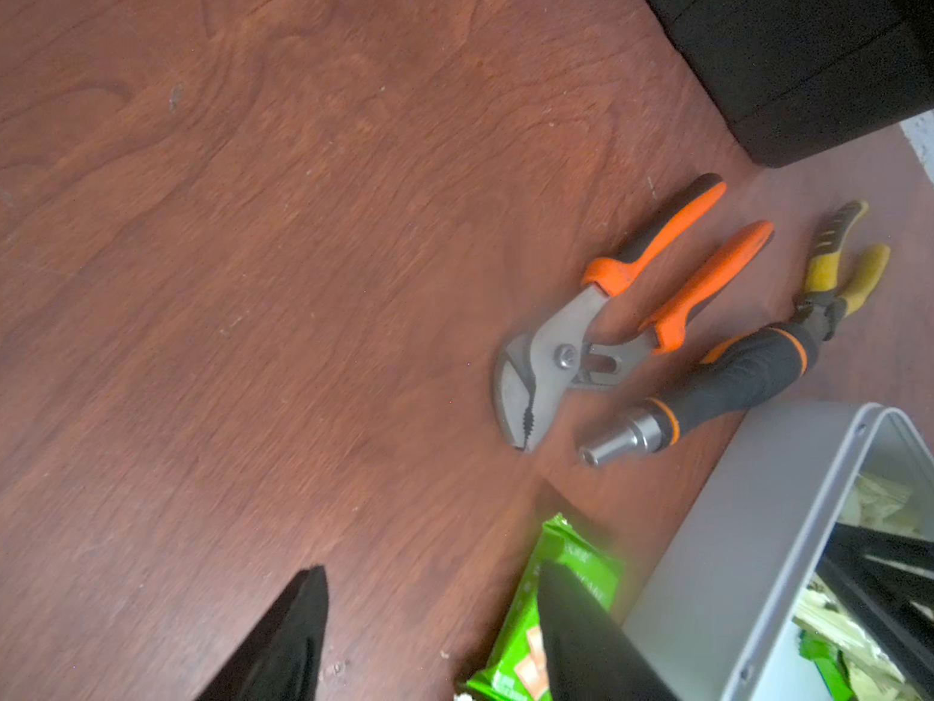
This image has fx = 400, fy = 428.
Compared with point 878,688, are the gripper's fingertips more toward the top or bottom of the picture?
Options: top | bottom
top
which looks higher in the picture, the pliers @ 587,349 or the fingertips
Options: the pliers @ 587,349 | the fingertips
the pliers @ 587,349
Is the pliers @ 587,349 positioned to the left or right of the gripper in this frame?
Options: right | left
right
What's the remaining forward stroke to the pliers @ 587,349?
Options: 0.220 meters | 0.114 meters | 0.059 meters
0.114 meters
